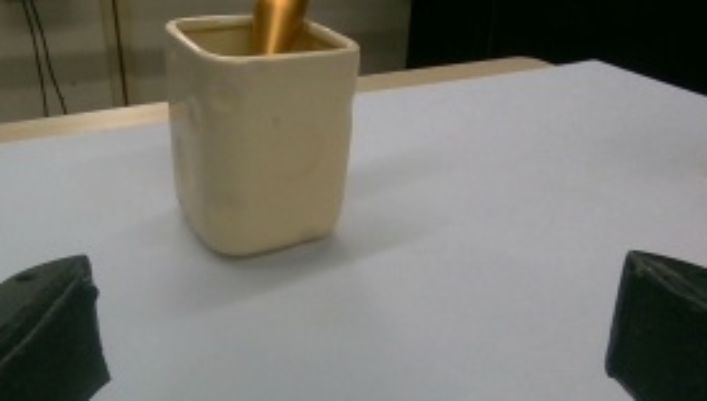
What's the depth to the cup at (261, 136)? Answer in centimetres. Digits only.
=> 25.9
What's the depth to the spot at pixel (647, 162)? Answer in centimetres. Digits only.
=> 46.9
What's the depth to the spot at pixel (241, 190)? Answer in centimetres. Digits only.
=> 27.0
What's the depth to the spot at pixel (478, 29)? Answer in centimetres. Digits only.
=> 159.1
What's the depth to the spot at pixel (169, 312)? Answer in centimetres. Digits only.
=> 25.3
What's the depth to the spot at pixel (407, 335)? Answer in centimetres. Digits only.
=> 25.9
